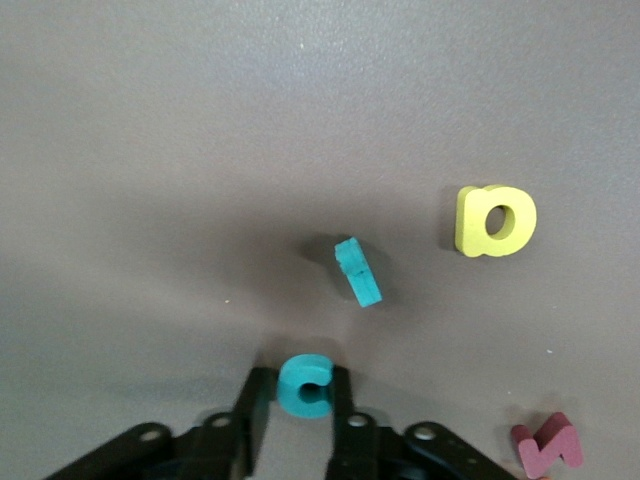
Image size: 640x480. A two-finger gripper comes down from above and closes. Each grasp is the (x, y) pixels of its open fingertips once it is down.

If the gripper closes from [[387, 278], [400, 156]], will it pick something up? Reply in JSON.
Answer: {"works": false, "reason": "misses"}

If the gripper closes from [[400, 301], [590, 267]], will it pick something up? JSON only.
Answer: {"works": false, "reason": "misses"}

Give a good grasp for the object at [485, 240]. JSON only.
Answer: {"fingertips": [[425, 219], [559, 216]]}

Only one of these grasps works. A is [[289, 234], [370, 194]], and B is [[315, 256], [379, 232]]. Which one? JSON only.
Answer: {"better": "B", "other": "misses"}

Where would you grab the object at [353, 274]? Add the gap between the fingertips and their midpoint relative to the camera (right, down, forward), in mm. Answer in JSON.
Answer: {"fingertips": [[318, 287], [397, 251]], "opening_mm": 31, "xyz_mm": [12, 9, 139]}

